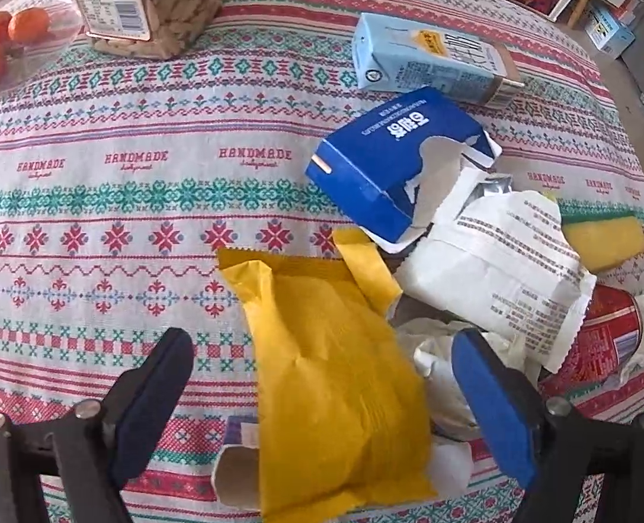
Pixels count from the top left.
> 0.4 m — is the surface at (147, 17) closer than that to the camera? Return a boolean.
True
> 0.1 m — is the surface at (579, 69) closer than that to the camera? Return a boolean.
False
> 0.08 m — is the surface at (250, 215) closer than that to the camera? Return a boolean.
False
